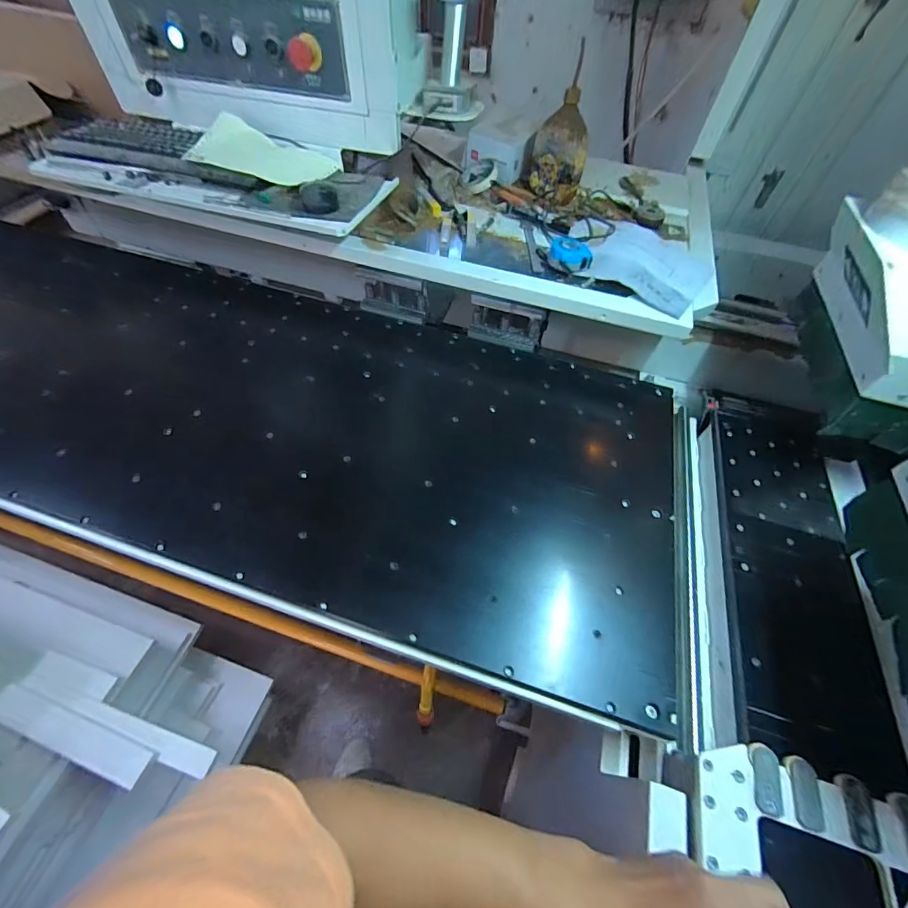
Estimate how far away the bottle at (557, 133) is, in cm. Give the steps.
Edges: (583, 37), (542, 201)
True size ≈ 36.3 cm
Apparent size = √((583 - 542)² + (201 - 37)²) = 169 px
Focal length ≈ 400 px
Depth = focal length × true size / apparent size = 400 × 36.3 / 169 = 85.9 cm
